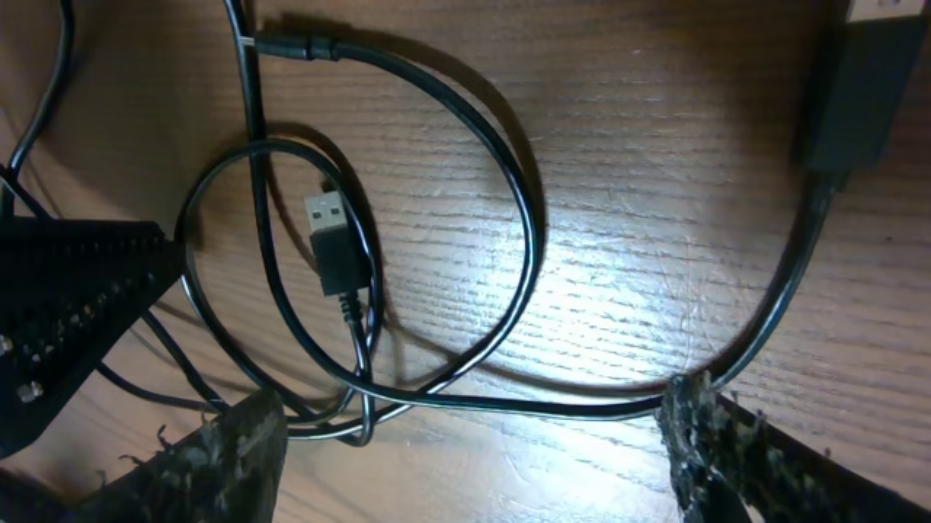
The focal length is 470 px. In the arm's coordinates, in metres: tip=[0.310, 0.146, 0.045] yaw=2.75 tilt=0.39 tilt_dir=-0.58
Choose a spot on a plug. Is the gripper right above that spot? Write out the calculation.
Plug: at (344, 268)
Where the gripper would land: (531, 313)
Gap right in the picture ≈ -0.062 m
Gap up in the picture ≈ 0.009 m
Picture right, in the arm's axes = (cos(yaw), sin(yaw)) = (cos(2.75), sin(2.75)) = (-0.924, 0.382)
Picture up, in the arm's axes = (-sin(yaw), cos(yaw)) = (-0.382, -0.924)
Move = gap right · picture right + gap up · picture up = -0.062 · (-0.924, 0.382) + 0.009 · (-0.382, -0.924) = (0.054, -0.032) m
Goal = tip + move = (0.310, 0.146) + (0.054, -0.032) = (0.364, 0.114) m
Length of the move = √(0.054² + (-0.032)²) = 0.063 m
Lined up (within 0.02 m)? 0.063 ≥ 0.02, so no
